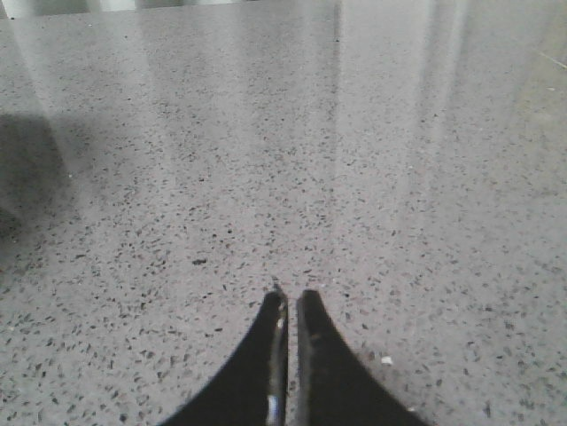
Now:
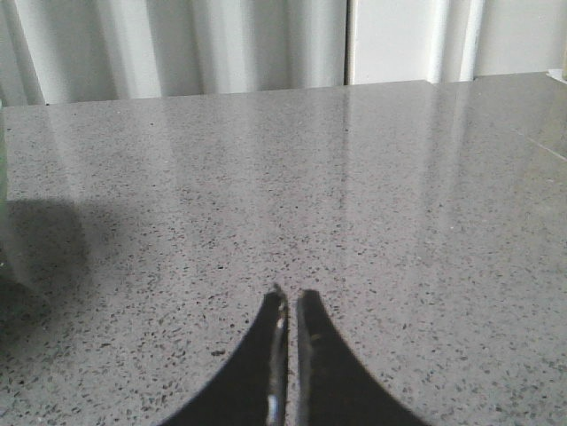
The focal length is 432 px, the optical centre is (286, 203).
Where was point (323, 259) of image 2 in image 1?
[310, 170]
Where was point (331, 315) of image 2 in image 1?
[318, 224]
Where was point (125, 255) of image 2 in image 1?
[99, 168]
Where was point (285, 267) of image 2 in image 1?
[270, 179]
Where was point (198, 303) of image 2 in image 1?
[177, 215]
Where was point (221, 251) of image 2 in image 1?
[202, 164]
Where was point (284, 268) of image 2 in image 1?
[269, 180]
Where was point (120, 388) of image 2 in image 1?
[97, 296]
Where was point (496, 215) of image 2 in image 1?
[493, 123]
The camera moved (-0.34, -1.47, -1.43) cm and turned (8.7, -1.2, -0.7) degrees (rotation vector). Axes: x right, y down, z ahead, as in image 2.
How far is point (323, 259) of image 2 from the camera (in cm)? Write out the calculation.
Same point in image 1: (310, 170)
Lens distortion: small
With the camera's turn undone = (310, 170) rotated by (-8.7, 1.2, 0.7) degrees = (319, 236)
Disparity in y = 236 − 259 = -23 px
Pixels from centre = 236 − 203 = 33 px
Depth = (focal length × move down − pixels from centre × move ahead) / disparity = (432 × (-1.47) − 33 × (-1.43)) / (-23) = (-635.04 − (-47.19)) / (-23) = -587.85 / (-23) = 25.6 cm
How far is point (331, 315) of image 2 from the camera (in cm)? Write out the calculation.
Same point in image 1: (318, 224)
Lens distortion: small
With the camera's turn undone = (318, 224) rotated by (-8.7, 1.2, 0.7) degrees = (327, 291)
Disparity in y = 291 − 315 = -24 px
Pixels from centre = 291 − 203 = 88 px
Depth = (focal length × move down − pixels from centre × move ahead) / disparity = (432 × (-1.47) − 88 × (-1.43)) / (-24) = (-635.04 − (-125.84)) / (-24) = -509.2 / (-24) = 21.2 cm
